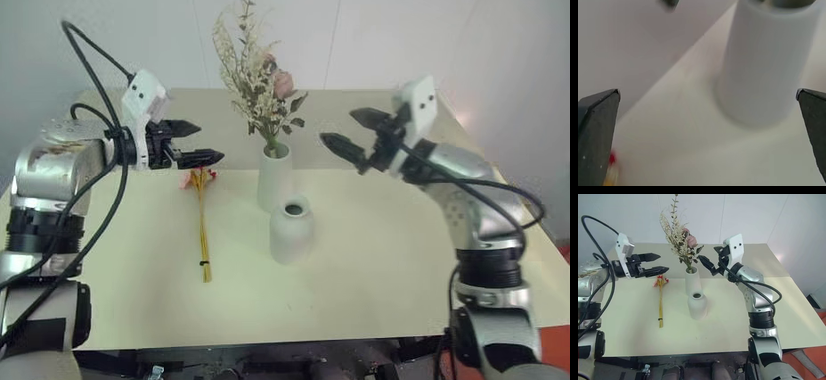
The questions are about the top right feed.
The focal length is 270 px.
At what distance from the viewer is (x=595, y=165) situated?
2.94 inches

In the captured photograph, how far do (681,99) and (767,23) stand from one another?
152 mm

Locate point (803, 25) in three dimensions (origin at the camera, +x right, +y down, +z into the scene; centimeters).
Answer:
(6.8, -4.6, 18.3)

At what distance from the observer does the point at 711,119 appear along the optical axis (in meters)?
0.292

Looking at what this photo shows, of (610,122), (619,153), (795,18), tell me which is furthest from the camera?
(619,153)

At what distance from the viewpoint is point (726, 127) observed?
0.941 ft

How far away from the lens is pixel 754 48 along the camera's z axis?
19.9cm

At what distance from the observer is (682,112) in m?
0.297

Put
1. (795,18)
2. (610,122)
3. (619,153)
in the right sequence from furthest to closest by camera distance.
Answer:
(619,153) > (795,18) > (610,122)

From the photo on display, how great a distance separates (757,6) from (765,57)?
4.0 cm

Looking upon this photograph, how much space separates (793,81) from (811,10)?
2.98 inches

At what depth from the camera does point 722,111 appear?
0.973 feet

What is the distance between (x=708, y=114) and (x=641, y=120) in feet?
0.243

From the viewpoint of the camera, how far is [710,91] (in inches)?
12.18

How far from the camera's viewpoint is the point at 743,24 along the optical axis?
7.72 inches

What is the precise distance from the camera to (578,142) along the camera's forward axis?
0.206ft

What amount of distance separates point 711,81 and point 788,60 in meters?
0.122

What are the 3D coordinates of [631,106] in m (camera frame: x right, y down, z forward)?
(-0.081, 0.015, 0.304)

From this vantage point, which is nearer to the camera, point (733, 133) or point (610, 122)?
point (610, 122)

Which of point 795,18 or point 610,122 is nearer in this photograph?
point 610,122

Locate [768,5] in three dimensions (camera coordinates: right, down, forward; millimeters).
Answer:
(46, -61, 188)

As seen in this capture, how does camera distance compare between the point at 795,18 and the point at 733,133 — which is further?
the point at 733,133
